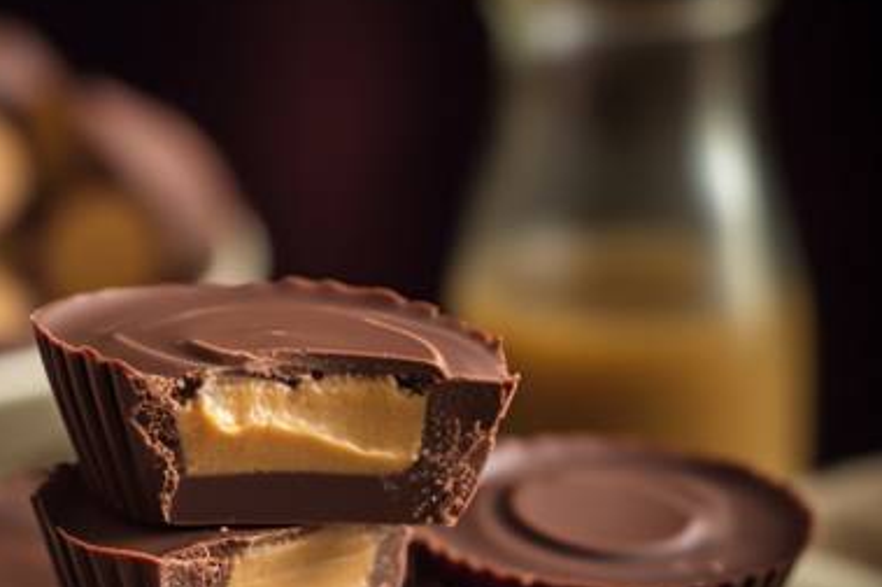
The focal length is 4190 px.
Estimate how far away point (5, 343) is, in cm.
64.6
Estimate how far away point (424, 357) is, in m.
0.430
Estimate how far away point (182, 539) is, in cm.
42.7
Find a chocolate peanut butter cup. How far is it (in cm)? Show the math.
Location: (275, 404)
Endpoints: (52, 385), (499, 418)
Size in the image = √((499 − 52)² + (418 − 385)²) = 448 px
Actual size ≈ 4.6 cm
Depth = focal length × actual size / size in the image = 4190 × 4.6 / 448 = 43.0 cm
